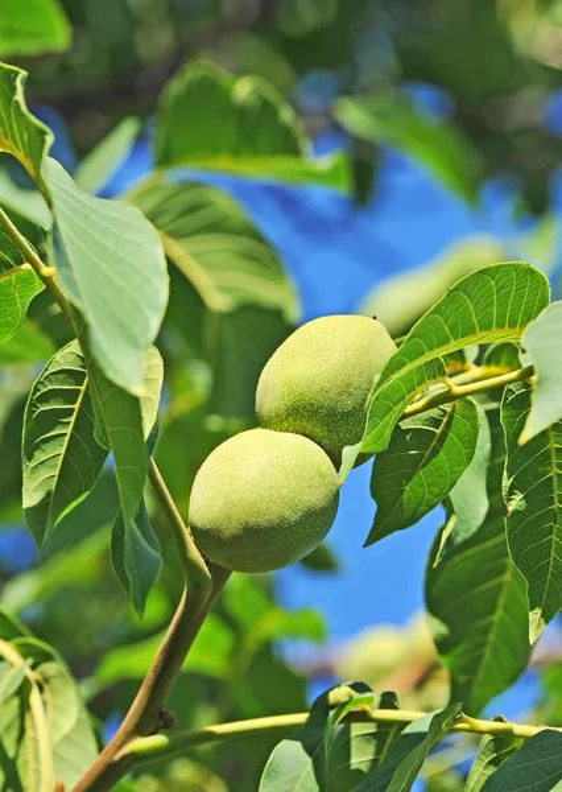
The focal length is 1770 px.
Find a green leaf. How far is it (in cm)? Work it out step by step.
Pixel: (478, 598)
Opposite edges: (475, 712), (488, 413)
Apparent size = sqrt((488 - 475)^2 + (712 - 413)^2) = 299 px
Real size ≈ 11.0 cm
Distance from the camera = focal length * real size / apparent size = 1770 * 11.0 / 299 = 65.1 cm
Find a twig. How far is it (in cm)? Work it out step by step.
Pixel: (467, 391)
Opposite edges: (404, 411), (533, 368)
Apparent size = sqrt((533 - 404)^2 + (411 - 368)^2) = 136 px
Real size ≈ 4.2 cm
Distance from the camera = focal length * real size / apparent size = 1770 * 4.2 / 136 = 54.7 cm
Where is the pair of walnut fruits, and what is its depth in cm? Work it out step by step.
Pixel: (289, 448)
Opposite edges: (226, 566), (360, 318)
Apparent size = sqrt((360 - 226)^2 + (566 - 318)^2) = 282 px
Real size ≈ 8.5 cm
Distance from the camera = focal length * real size / apparent size = 1770 * 8.5 / 282 = 53.4 cm
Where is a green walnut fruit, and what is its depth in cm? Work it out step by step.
Pixel: (323, 380)
Opposite edges: (286, 430), (371, 318)
Apparent size = sqrt((371 - 286)^2 + (430 - 318)^2) = 141 px
Real size ≈ 4.3 cm
Distance from the camera = focal length * real size / apparent size = 1770 * 4.3 / 141 = 54.0 cm
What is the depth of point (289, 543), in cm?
52.3
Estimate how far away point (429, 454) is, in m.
0.555
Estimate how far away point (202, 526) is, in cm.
52.8
